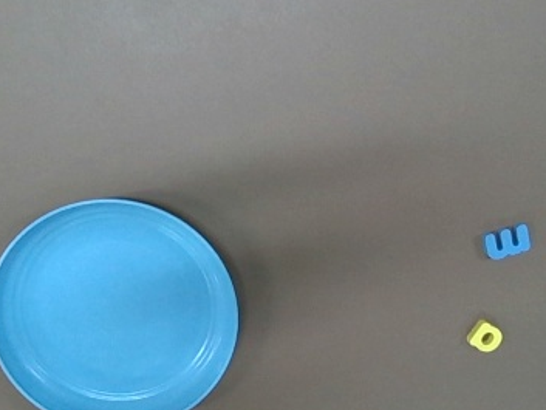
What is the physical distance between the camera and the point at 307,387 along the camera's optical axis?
522mm

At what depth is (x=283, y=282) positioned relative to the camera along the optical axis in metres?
0.500

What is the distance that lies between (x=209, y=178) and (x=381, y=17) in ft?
0.591

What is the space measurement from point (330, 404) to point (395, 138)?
0.779 feet

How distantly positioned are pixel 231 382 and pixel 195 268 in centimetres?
11.1

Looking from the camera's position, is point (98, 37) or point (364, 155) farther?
point (364, 155)

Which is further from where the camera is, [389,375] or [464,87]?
[389,375]

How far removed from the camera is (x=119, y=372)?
494 mm

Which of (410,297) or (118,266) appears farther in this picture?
(410,297)

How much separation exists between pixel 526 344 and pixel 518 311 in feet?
0.107

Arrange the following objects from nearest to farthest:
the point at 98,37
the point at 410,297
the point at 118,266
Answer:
the point at 98,37 < the point at 118,266 < the point at 410,297

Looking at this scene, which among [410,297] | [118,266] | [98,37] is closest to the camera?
[98,37]

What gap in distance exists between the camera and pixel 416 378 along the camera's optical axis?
1.743 feet

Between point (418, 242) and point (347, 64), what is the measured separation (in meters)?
0.157

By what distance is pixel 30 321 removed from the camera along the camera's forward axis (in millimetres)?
476

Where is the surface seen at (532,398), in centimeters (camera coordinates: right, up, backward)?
(23.3, -17.4, -54.8)

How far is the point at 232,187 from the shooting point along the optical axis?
47.9cm

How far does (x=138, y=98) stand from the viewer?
457 mm

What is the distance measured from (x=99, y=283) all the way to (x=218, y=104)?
174 mm

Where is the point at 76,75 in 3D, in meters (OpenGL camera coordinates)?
(-0.149, 0.099, -0.448)

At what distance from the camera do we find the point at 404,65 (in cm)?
47.3

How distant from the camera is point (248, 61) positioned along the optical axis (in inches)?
18.11

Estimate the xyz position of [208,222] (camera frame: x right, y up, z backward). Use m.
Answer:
(-0.053, -0.014, -0.483)
